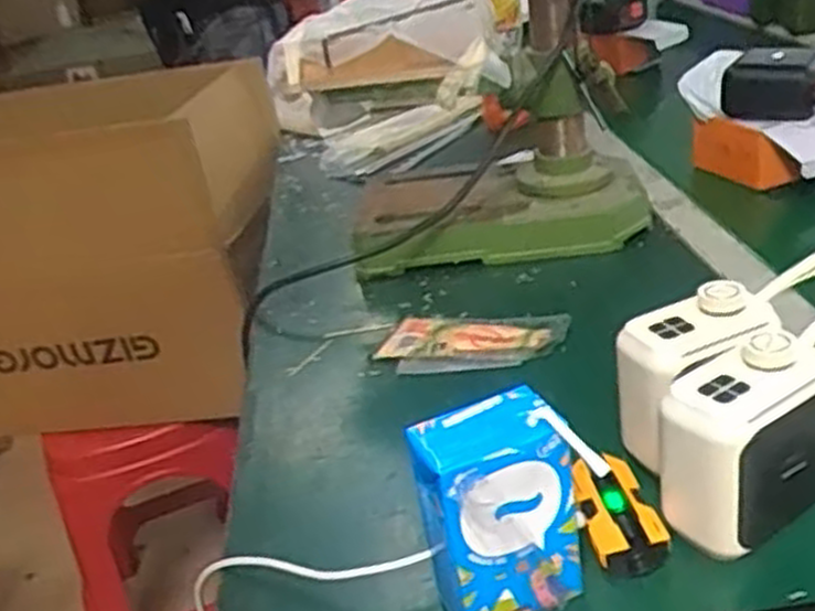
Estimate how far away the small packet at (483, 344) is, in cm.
68.6
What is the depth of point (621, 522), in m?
0.461
